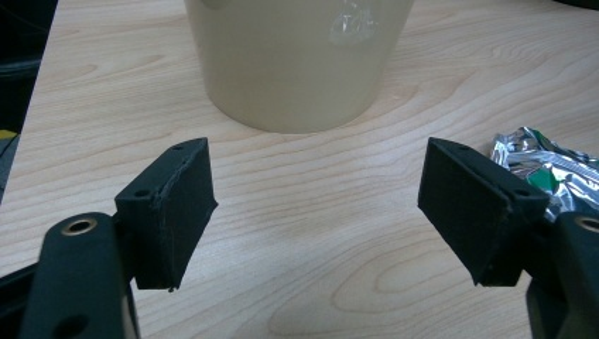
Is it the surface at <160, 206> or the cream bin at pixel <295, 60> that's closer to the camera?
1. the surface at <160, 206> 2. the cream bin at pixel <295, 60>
1.
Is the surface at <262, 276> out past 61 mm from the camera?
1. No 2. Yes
2.
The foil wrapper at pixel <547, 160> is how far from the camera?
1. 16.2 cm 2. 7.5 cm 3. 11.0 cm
1.
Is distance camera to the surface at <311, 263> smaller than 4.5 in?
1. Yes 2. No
2.
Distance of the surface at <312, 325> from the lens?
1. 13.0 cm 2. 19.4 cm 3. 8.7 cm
1.
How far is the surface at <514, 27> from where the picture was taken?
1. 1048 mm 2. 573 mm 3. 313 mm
3.
